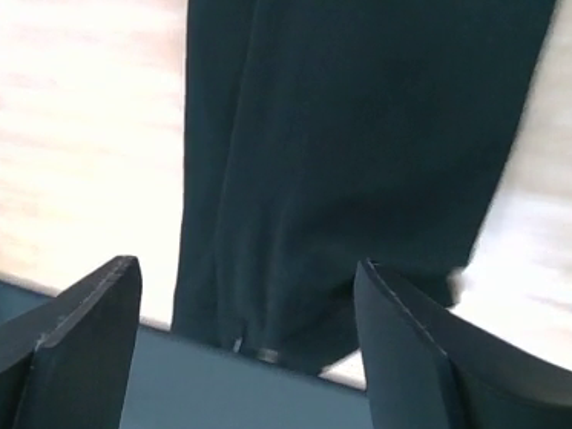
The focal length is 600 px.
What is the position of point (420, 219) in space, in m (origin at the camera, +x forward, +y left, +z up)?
(0.262, -0.058, -0.002)

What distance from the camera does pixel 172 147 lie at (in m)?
0.306

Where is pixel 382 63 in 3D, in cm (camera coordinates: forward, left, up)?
(25.2, -4.0, 6.3)

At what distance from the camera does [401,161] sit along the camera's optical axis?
0.851ft

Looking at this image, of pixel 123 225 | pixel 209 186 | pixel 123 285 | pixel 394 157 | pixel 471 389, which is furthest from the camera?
pixel 123 225

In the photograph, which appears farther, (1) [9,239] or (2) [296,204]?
(1) [9,239]

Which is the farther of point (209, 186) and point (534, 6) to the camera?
point (209, 186)

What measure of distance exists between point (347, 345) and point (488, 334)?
19.7cm

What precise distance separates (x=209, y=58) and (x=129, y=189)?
0.286 ft

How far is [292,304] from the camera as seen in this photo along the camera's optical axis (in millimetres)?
276

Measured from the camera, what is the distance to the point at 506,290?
0.259 metres

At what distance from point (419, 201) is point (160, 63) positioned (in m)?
0.143

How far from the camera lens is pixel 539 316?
0.843 ft

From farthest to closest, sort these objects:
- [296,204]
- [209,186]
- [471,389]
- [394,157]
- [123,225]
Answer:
[123,225] > [209,186] > [296,204] > [394,157] > [471,389]

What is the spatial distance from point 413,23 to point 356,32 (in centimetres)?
2.4

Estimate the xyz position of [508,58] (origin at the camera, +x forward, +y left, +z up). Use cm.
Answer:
(23.4, -8.5, 6.0)

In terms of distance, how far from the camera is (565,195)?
0.791 feet

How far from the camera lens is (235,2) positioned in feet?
0.884

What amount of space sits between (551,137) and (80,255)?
256mm

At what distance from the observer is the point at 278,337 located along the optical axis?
0.287m

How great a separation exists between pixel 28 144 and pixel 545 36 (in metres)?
0.275

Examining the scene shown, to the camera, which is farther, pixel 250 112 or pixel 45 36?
pixel 45 36

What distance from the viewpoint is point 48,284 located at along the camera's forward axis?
14.36 inches
